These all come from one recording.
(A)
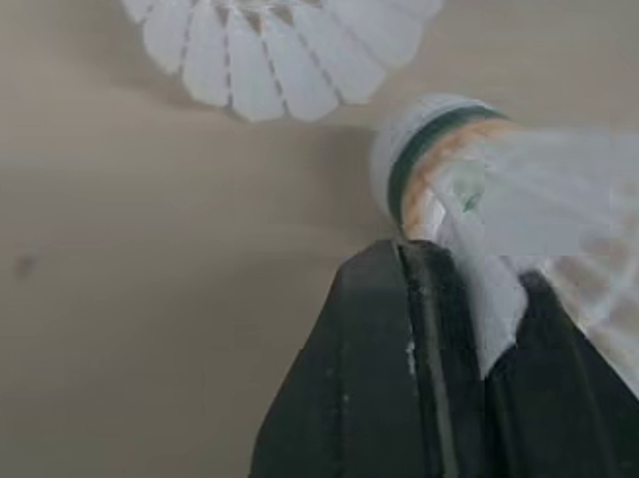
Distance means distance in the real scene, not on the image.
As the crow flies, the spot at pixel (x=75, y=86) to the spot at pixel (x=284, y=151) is 2 inches.
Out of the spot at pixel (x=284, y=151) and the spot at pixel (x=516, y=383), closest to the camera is the spot at pixel (x=516, y=383).
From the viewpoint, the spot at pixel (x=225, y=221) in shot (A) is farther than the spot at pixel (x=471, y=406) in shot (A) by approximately 3 inches.
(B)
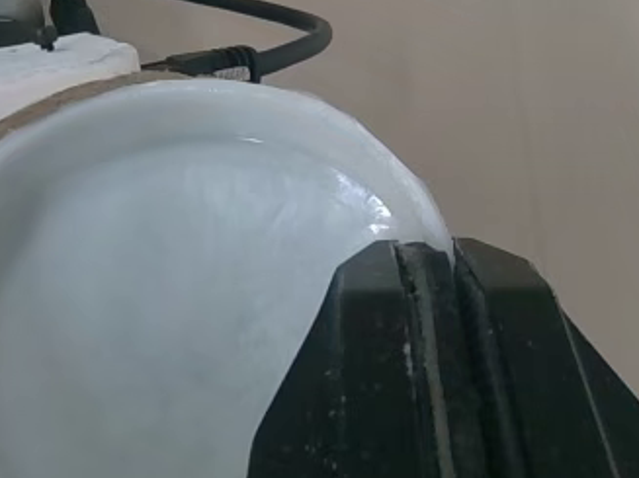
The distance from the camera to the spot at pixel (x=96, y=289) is 4 inches.
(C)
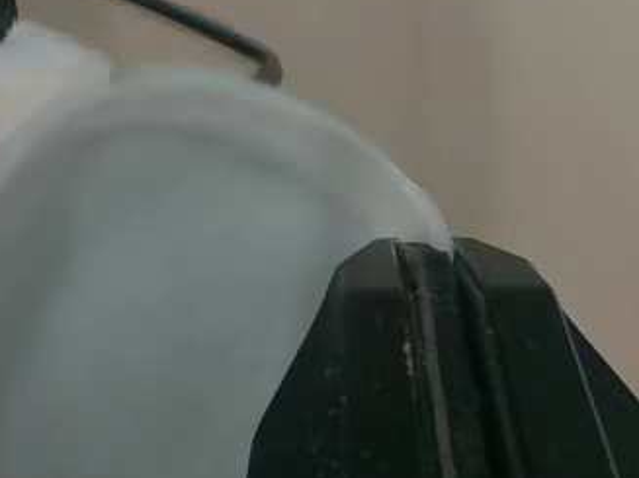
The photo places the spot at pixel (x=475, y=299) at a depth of 3 inches.
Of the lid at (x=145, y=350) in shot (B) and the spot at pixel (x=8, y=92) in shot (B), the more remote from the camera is the spot at pixel (x=8, y=92) in shot (B).
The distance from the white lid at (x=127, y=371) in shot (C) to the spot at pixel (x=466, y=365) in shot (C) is 2 inches.
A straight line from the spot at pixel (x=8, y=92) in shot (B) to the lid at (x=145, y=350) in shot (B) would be 3 inches long.
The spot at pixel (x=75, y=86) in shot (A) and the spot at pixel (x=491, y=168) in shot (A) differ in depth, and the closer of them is the spot at pixel (x=491, y=168) in shot (A).
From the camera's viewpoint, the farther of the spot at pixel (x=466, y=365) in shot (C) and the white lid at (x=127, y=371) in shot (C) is the white lid at (x=127, y=371) in shot (C).
